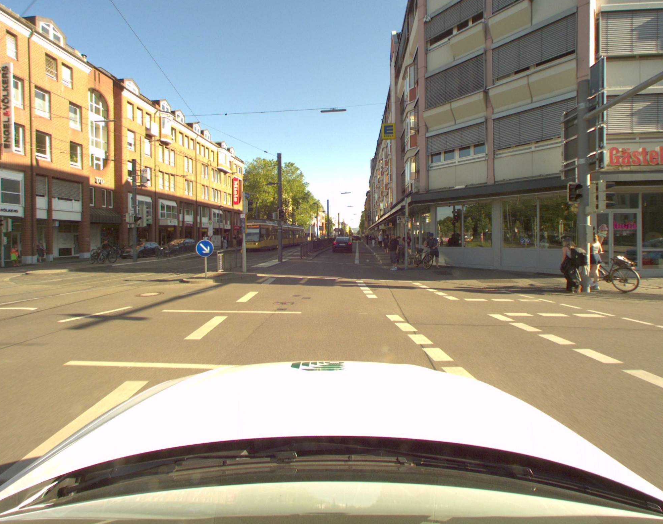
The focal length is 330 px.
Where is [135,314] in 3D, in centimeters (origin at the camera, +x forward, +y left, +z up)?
(661, 408, -106)

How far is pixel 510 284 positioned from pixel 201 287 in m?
10.0

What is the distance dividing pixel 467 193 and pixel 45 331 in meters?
15.1

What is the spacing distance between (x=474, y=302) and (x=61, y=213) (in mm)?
30840

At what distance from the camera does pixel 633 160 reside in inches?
448

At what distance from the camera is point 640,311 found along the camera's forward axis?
743 cm

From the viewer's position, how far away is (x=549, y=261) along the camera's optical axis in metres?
13.8

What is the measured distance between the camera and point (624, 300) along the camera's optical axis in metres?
8.82

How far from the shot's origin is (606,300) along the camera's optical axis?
347 inches

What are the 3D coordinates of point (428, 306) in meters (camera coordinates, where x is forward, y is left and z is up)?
(7.60, -2.17, -0.98)

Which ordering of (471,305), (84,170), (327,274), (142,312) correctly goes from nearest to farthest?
(142,312) < (471,305) < (327,274) < (84,170)

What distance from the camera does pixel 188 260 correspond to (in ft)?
68.0

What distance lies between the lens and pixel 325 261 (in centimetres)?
2050

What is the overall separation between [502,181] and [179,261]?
19.1 m

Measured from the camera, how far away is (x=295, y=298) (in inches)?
330

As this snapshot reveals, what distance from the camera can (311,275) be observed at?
13.0m

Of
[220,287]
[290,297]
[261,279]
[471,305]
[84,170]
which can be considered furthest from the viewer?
[84,170]

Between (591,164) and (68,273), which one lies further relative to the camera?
(68,273)

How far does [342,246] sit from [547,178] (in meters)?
18.0

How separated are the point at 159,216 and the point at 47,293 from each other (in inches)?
1265

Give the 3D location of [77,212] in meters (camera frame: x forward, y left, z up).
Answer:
(26.51, 21.88, 4.16)

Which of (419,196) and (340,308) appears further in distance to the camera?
(419,196)

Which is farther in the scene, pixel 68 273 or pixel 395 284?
pixel 68 273
